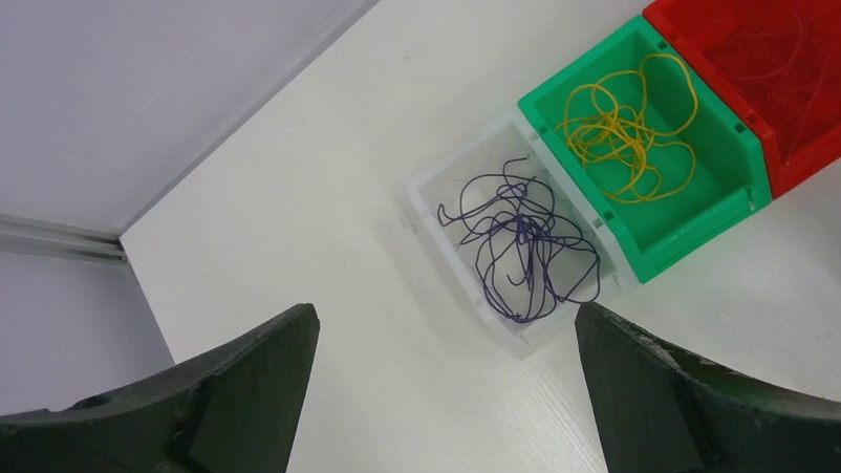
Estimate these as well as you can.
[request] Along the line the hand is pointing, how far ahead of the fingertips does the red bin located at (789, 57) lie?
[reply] 299 mm
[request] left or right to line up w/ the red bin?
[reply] right
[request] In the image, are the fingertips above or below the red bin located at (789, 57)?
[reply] below
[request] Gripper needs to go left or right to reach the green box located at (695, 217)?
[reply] right
